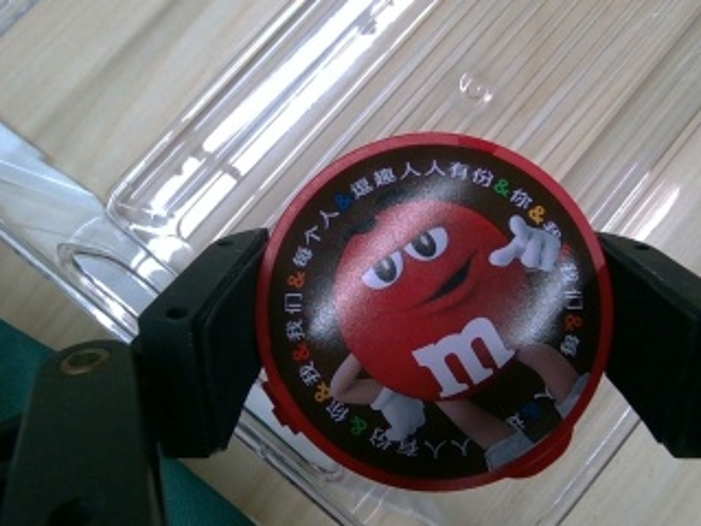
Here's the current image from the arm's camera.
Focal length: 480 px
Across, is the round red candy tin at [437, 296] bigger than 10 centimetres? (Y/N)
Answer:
N
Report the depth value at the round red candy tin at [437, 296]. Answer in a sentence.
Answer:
The depth of the round red candy tin at [437, 296] is 8.0 centimetres.
